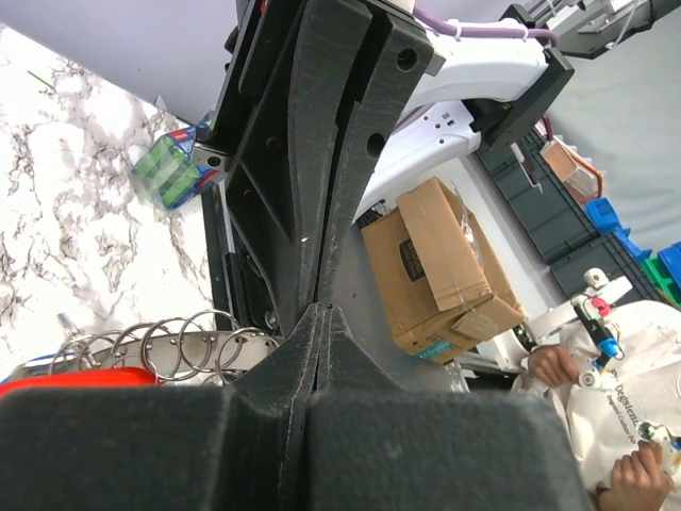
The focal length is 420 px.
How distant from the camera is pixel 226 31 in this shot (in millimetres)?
603

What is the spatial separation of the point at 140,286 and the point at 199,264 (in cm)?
8.9

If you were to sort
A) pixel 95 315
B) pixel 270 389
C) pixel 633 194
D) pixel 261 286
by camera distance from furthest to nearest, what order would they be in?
pixel 633 194 > pixel 261 286 > pixel 95 315 > pixel 270 389

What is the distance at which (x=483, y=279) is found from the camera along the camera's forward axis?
631 millimetres

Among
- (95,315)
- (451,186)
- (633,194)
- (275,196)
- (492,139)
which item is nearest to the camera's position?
(275,196)

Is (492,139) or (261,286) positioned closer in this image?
(492,139)

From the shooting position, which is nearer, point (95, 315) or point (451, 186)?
point (95, 315)

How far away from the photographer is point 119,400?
0.033m

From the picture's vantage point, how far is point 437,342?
719 millimetres

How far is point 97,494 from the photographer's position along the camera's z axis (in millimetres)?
29

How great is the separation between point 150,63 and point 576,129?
1.791m

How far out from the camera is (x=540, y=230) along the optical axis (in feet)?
5.832

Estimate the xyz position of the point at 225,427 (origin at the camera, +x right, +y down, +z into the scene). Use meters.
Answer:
(-0.010, 0.015, 0.036)

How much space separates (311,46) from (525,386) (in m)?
1.083

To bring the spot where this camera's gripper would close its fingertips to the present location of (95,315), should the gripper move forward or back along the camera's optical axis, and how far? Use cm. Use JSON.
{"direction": "forward", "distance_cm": 22.3}

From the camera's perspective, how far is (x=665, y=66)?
5.296 feet

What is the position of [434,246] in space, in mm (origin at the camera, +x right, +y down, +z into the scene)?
(155, -24, 708)

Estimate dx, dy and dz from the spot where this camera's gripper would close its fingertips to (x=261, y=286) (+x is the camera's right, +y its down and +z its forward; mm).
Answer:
(-103, 16, 407)

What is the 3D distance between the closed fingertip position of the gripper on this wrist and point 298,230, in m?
0.033

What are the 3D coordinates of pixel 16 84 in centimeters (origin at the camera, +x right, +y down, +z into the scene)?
(-35.3, -19.0, 44.5)

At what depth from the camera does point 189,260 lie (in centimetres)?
49.7

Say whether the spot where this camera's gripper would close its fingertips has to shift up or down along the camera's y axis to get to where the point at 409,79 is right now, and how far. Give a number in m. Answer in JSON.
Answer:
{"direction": "up", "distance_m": 0.087}

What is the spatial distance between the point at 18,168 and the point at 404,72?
0.410 meters

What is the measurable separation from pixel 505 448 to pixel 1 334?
1.282 ft

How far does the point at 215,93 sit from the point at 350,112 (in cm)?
60.5

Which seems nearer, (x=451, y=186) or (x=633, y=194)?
(x=451, y=186)

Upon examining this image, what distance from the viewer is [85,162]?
1.500ft
